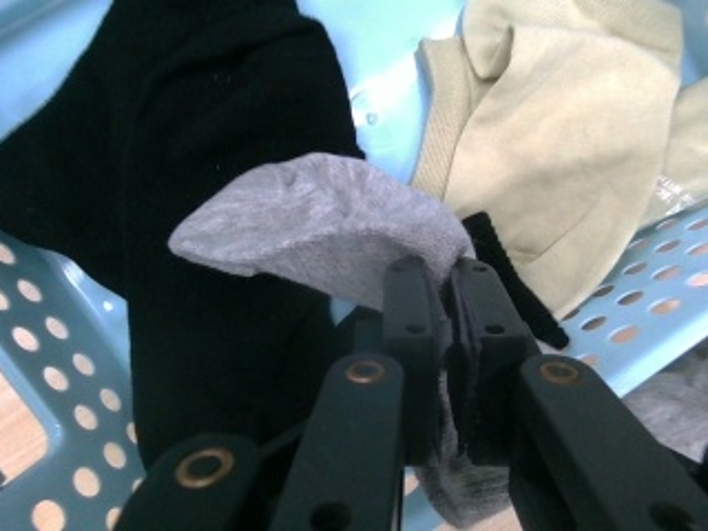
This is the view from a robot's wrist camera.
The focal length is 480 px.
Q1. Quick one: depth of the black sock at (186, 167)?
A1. 174 millimeters.

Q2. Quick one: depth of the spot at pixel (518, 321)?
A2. 82 millimeters.

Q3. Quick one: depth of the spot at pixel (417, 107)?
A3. 192 millimeters.

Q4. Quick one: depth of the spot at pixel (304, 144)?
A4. 176 millimeters.

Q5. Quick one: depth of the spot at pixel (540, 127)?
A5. 187 millimeters.

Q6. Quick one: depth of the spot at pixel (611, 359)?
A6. 128 millimeters.

